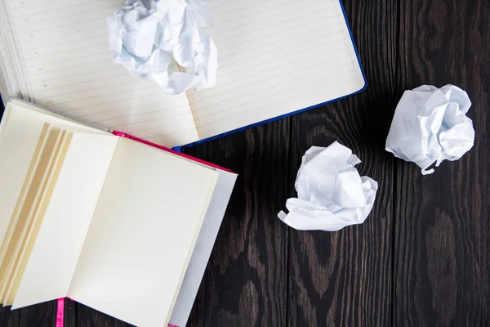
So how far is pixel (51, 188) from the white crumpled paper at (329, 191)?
Roughly 0.225 m.
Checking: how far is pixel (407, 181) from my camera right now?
Roughly 0.604 m.
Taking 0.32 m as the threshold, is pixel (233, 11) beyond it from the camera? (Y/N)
Y.
